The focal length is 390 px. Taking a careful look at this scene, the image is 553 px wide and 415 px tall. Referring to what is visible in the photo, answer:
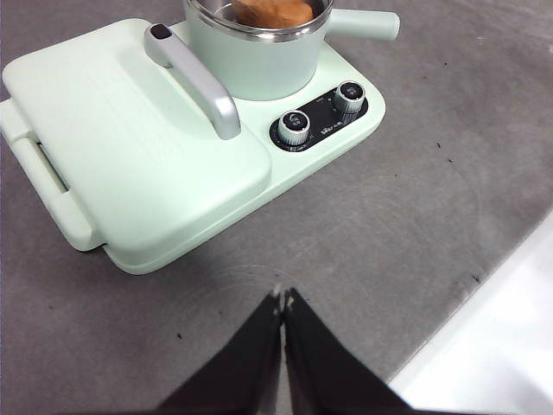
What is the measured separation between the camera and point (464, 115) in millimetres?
556

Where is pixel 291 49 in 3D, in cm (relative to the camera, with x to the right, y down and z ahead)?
(0.9, -15.9, 39.5)

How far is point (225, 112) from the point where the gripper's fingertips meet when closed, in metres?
0.26

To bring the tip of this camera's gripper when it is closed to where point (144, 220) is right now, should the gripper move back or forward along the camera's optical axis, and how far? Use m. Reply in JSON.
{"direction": "forward", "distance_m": 0.205}

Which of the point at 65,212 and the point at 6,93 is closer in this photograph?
the point at 65,212

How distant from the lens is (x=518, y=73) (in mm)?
615

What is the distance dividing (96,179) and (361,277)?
0.28m

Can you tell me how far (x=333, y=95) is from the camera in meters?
0.46

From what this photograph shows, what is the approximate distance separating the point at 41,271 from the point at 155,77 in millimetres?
222

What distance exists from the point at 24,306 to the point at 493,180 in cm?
54.4

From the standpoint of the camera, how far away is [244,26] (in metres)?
0.36

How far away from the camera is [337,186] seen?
47.1cm

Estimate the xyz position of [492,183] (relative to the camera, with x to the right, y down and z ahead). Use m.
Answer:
(0.267, -0.031, 0.502)

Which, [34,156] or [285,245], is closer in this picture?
[34,156]

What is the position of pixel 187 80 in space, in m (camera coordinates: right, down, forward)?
(-0.088, -0.117, 0.362)

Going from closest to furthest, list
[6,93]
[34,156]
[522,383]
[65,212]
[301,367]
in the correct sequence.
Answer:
1. [301,367]
2. [65,212]
3. [34,156]
4. [522,383]
5. [6,93]

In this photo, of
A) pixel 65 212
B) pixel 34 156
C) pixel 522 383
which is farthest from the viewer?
pixel 522 383

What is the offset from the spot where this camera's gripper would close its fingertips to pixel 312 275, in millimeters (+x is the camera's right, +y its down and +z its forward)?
(30, 42, 290)

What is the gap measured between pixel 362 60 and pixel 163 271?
1.364ft

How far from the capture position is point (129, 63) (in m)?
0.41

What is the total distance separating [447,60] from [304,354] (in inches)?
25.07

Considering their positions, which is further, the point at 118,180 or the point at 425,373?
the point at 425,373

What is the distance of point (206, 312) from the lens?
0.38 metres

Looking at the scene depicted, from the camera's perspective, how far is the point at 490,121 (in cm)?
55.6

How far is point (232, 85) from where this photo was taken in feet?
1.40

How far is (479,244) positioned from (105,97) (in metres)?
0.43

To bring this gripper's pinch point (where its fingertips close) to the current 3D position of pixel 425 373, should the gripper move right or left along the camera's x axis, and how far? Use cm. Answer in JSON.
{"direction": "right", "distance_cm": 13.6}
